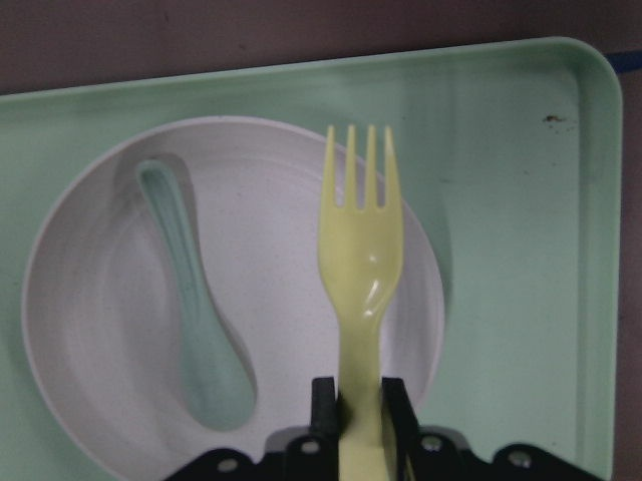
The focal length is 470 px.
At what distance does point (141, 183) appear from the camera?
0.227 meters

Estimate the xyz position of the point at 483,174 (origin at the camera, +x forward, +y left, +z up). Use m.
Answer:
(0.242, -0.084, 0.035)

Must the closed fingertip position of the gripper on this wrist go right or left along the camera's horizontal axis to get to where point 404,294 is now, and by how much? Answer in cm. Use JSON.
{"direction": "right", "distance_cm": 3.0}

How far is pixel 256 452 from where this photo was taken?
262 millimetres

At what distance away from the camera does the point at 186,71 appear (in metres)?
0.229

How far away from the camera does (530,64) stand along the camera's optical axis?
233mm

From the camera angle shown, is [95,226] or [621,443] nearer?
[95,226]

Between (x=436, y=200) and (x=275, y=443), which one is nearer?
(x=275, y=443)

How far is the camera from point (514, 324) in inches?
10.08

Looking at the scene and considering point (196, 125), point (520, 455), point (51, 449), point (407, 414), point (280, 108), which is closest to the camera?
point (520, 455)

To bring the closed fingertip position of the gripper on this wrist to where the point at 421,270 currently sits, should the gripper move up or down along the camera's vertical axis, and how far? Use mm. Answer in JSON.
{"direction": "up", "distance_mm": 44}

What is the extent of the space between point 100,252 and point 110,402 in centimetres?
8.4

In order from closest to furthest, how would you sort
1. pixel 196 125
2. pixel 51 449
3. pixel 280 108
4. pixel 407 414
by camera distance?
pixel 407 414, pixel 196 125, pixel 280 108, pixel 51 449

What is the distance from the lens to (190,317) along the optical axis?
0.241 metres

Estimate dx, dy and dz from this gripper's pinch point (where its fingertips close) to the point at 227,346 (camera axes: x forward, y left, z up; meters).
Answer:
(0.085, 0.062, 0.003)

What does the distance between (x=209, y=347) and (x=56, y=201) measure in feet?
0.333

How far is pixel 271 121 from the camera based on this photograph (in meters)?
0.211

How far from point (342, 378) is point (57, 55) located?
8.02 inches

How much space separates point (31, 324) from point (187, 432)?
99 millimetres

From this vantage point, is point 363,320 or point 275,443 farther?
point 363,320

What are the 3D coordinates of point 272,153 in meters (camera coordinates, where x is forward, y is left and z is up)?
(0.228, 0.024, 0.043)

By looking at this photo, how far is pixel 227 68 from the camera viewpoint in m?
0.229

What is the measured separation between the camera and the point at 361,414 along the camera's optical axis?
0.145 m

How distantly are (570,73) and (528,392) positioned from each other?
6.82 inches

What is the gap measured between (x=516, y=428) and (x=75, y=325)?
25.0 cm

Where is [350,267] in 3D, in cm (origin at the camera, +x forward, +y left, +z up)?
(15.2, -0.9, -0.8)

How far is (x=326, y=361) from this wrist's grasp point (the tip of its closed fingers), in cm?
9.4
